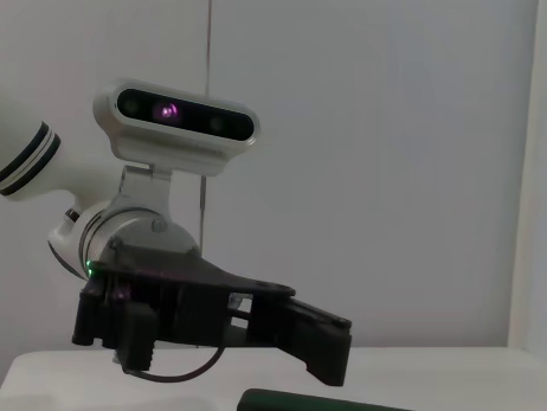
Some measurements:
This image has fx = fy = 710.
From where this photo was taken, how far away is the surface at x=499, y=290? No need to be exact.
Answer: Looks like 79 cm.
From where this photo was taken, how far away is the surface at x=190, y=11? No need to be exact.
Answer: Looks like 67 cm.
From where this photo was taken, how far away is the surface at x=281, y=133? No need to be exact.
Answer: Looks like 71 cm.
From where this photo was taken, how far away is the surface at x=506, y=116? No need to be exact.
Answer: Looks like 77 cm.
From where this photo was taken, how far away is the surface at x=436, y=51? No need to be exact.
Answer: Looks like 74 cm.
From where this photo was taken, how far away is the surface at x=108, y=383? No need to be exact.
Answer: Looks like 64 cm.
